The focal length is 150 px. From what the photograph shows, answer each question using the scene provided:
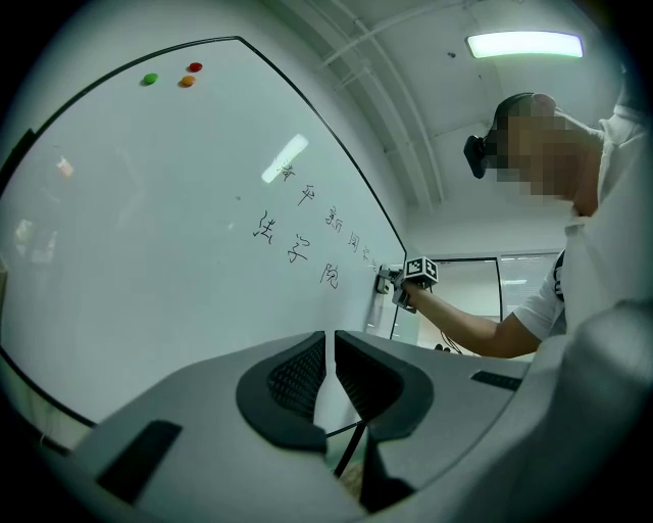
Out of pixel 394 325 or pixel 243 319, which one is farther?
pixel 394 325

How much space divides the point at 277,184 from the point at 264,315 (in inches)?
9.95

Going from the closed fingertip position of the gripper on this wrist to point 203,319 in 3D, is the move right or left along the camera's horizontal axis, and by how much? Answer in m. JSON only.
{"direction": "left", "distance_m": 0.192}

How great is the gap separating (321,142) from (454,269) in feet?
10.213

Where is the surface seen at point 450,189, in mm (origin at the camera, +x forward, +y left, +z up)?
(1979, -1945, 1120)

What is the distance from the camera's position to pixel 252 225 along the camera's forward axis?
0.812 ft

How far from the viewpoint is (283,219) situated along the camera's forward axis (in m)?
0.293

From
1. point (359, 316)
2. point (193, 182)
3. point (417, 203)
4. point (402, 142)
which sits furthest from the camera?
point (417, 203)

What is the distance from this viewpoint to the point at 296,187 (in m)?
0.320

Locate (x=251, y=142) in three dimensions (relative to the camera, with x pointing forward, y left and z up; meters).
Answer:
(0.241, 0.153, 0.229)

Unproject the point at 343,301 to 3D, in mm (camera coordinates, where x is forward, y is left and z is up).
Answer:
(412, -38, -118)

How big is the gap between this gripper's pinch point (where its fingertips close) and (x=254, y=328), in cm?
19.8

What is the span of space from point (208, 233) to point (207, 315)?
0.122 m

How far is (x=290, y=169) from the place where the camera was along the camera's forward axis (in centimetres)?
30.8

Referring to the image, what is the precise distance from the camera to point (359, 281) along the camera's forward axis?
0.476 meters

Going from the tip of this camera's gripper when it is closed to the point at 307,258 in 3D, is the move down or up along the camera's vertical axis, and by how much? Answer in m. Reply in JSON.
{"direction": "up", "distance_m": 0.054}

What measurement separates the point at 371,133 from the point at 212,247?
224.6 centimetres

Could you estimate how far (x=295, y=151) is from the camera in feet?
1.048

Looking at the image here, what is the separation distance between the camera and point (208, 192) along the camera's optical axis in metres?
0.193

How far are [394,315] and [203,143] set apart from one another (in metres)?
0.878

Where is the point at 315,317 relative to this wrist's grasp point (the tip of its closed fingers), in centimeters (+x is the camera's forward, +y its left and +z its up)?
(22.8, 3.9, -8.0)

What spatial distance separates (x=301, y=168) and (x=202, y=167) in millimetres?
214

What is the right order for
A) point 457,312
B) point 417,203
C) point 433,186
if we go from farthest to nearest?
point 417,203, point 433,186, point 457,312

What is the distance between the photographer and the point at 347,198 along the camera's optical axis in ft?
1.496

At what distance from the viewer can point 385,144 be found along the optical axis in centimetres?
179.2

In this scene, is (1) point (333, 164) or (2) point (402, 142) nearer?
(1) point (333, 164)

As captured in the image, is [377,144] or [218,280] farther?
[377,144]
